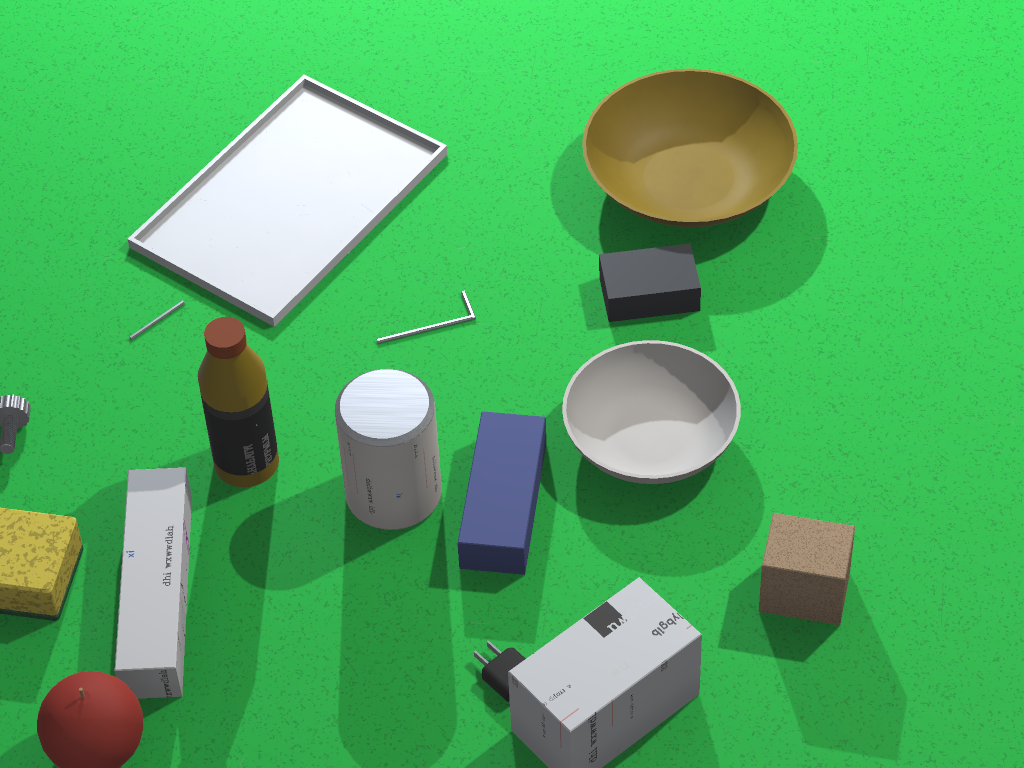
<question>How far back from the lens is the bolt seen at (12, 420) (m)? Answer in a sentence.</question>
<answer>The photo places the bolt seen at (12, 420) at a depth of 2.13 meters.</answer>
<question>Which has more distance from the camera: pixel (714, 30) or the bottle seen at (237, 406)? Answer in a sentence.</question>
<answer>Between the bottle seen at (237, 406) and pixel (714, 30), the one lying at greater depth is pixel (714, 30).</answer>
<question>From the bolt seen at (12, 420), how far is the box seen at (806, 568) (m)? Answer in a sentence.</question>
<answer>The bolt seen at (12, 420) and the box seen at (806, 568) sit about 0.63 meters from each other.</answer>
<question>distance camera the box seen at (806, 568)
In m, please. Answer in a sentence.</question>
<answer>The box seen at (806, 568) has a depth from the camera of 1.96 meters.</answer>
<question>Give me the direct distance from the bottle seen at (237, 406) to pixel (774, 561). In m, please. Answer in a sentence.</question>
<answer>Measured in 3D, the distance from the bottle seen at (237, 406) to pixel (774, 561) is 0.41 meters.</answer>
